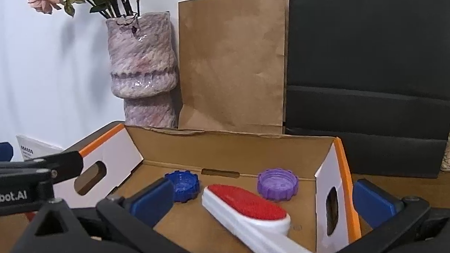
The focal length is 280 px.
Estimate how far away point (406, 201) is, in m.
0.087
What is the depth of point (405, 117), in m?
0.357
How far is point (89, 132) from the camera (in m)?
0.693
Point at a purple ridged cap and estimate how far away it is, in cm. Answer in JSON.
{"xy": [277, 184], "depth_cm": 34.2}
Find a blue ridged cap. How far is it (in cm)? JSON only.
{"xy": [182, 185], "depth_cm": 33.4}
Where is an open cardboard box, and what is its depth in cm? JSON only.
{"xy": [226, 140], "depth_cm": 38.1}
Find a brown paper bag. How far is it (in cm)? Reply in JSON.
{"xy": [231, 63], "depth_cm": 44.1}
